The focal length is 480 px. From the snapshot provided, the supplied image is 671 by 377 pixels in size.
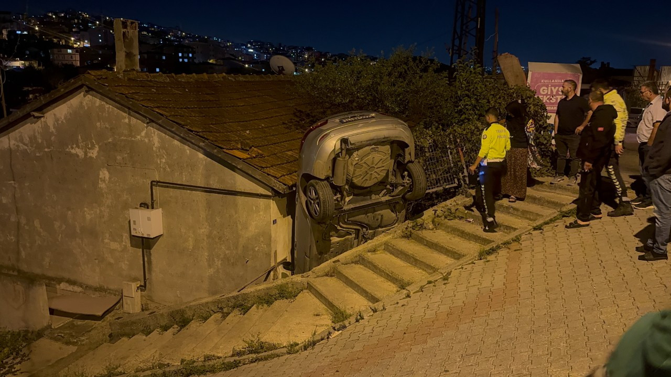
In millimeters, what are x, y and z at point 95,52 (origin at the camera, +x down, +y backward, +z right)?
(-15264, -54062, -26808)

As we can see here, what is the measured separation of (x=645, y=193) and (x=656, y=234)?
2731mm

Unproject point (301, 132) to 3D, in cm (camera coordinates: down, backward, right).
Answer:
(-139, -1202, -85)

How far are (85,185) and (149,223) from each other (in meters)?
2.02

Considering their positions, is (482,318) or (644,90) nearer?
(482,318)

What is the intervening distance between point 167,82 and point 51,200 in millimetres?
3757

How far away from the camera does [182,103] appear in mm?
10727

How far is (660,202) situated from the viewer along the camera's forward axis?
19.5 feet

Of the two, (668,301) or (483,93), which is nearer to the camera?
(668,301)

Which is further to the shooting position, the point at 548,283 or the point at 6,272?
the point at 6,272

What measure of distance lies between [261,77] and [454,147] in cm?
826

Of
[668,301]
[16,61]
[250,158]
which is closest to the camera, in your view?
[668,301]

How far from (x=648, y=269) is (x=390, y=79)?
7433 mm

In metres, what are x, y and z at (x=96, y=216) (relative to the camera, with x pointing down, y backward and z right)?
(0.61, -10.60, -5.23)

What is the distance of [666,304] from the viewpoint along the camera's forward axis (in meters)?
4.94

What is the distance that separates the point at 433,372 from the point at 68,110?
9.18 m

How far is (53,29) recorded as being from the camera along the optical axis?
72.4 meters

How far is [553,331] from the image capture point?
4973mm

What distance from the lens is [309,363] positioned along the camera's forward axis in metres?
5.89

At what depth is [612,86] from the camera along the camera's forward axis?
8680 mm

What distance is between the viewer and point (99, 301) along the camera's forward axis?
10672 millimetres

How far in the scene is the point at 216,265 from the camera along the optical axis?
9875mm

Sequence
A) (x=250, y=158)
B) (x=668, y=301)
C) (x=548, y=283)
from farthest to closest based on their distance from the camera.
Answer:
(x=250, y=158), (x=548, y=283), (x=668, y=301)
